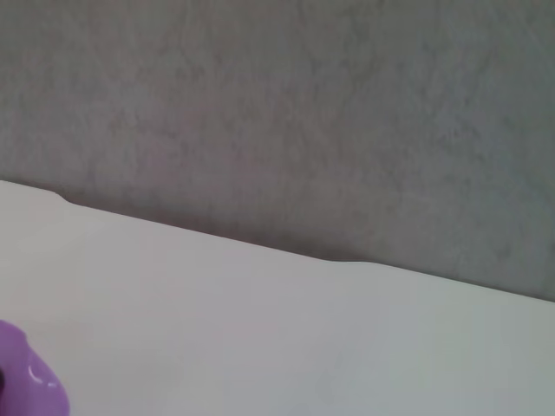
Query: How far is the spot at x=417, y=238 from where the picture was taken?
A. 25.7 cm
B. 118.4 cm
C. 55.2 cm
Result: C
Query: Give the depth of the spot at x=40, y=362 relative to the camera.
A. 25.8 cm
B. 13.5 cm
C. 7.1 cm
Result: A
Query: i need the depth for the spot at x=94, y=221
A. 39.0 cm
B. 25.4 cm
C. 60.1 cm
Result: C
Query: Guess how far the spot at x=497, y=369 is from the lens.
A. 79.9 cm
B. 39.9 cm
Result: B
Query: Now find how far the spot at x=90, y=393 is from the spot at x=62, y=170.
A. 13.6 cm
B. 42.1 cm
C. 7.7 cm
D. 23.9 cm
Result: B
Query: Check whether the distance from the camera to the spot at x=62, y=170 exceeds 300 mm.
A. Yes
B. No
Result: A
